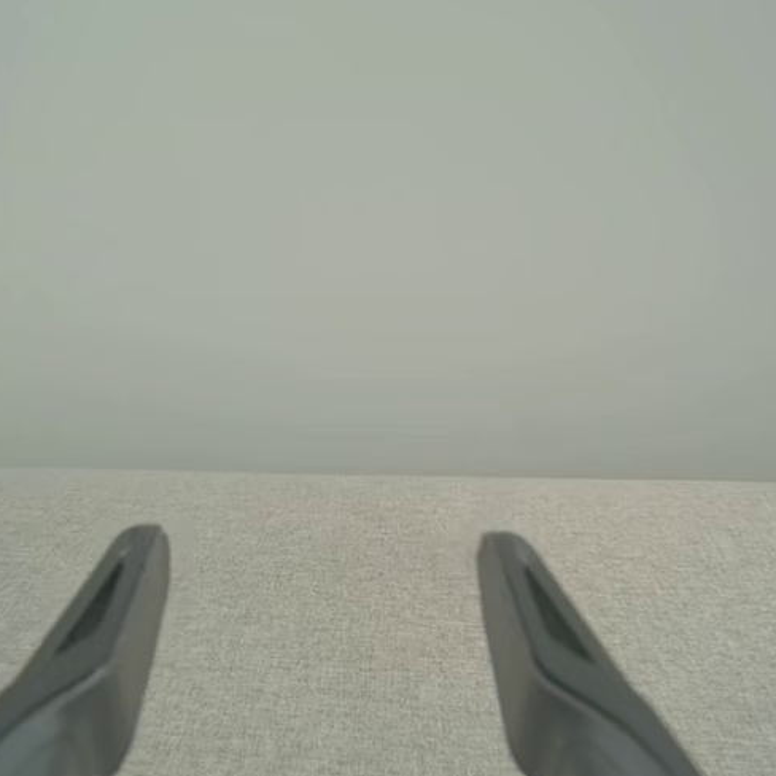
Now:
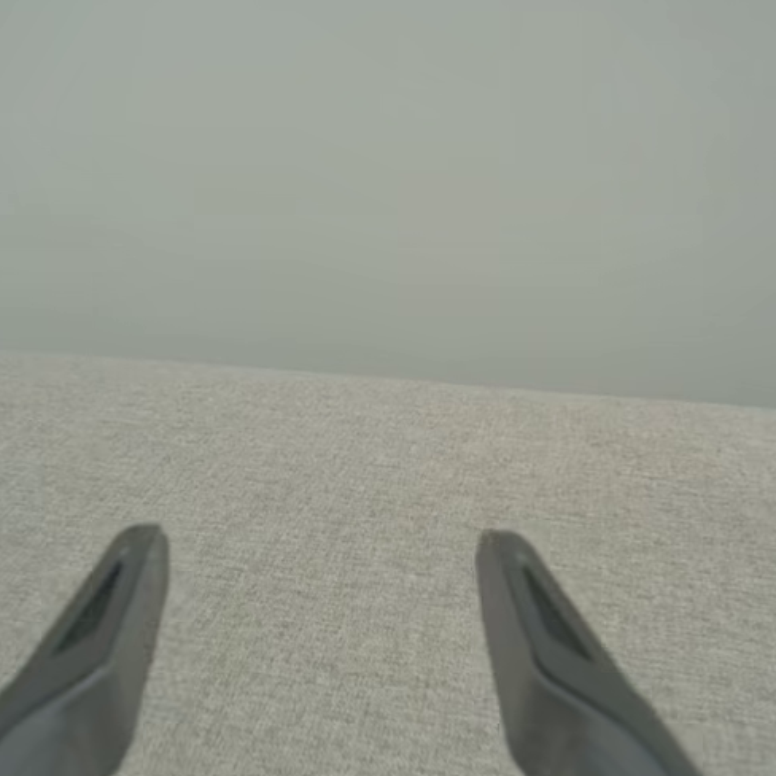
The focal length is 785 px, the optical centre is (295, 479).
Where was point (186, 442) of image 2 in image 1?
[70, 533]
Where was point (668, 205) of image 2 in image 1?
[421, 331]
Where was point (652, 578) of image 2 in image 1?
[370, 595]
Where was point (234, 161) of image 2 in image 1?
[94, 302]
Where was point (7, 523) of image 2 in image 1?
out of view
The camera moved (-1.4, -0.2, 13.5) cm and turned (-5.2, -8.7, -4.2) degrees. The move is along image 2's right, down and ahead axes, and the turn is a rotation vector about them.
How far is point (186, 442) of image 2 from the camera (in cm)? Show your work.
Same point in image 1: (70, 533)
Lens distortion: small
Corrected for the turn = (70, 533) rotated by (5.2, 8.7, 4.2) degrees = (194, 449)
Parallax in x = 194 - 186 = 8 px, too small to triangulate
Estimated depth ≈ 30.3 cm
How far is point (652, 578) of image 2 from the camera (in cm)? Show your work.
Same point in image 1: (370, 595)
Lens distortion: small
Corrected for the turn = (370, 595) rotated by (5.2, 8.7, 4.2) degrees = (485, 535)
Parallax in x = 485 - 652 = -167 px
Pixels from centre = 485 - 295 = 190 px
Depth = (focal length · move right - pixels from centre · move ahead) / parallax = (785 · (-1.4) - 190 · 13.5) / (-167) = (-1099 - 2565) / (-167) = -3664 / (-167) = 21.9 cm
